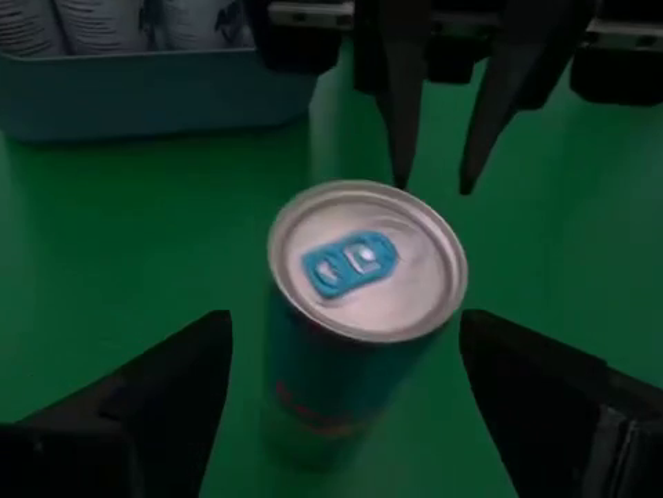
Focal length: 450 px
Question: Determine the distance from the surface at x=366, y=291 to the surface at x=89, y=209.
a) 24.0 cm
b) 34.6 cm
Answer: a

Question: Based on this photo, what's the distance between the surface at x=108, y=125 and the surface at x=401, y=410?
a) 26.3 cm
b) 13.1 cm
Answer: a

Question: Between the surface at x=26, y=89 and the surface at x=336, y=144, what's the distance?
a) 39.2 cm
b) 11.4 cm
c) 21.1 cm
Answer: c

Question: Which one is more distant from the lens: the surface at x=401, y=410 or the surface at x=89, y=209?
a) the surface at x=89, y=209
b) the surface at x=401, y=410
Answer: a

Question: Given the surface at x=366, y=291 and the surface at x=336, y=144, return the one farther from the camera.
a) the surface at x=366, y=291
b) the surface at x=336, y=144
Answer: b

